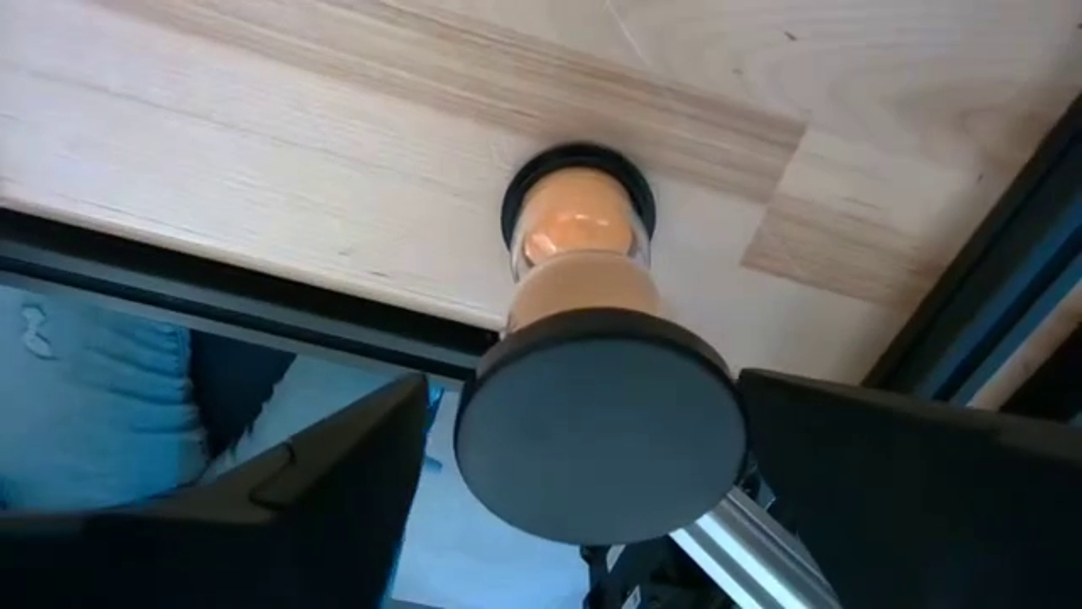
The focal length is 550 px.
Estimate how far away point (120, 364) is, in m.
0.504
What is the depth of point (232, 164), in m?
0.167
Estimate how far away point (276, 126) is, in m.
0.160
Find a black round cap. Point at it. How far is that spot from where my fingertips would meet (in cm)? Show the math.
Where the fingertips would meet: pixel (593, 397), depth ≈ 10.9 cm
Black round cap: pixel (599, 425), depth ≈ 8.2 cm
Ahead = object depth - fingertip depth = 8.2 - 10.9 = -2.7 cm
Right of the fingertips ≈ -0.2 cm
Down from the fingertips ≈ 0.0 cm
Distance = sqrt(ahead^2 + right^2 + down^2) = sqrt((-2.7)^2 + (-0.2)^2 + 0.0^2) = 2.7 cm
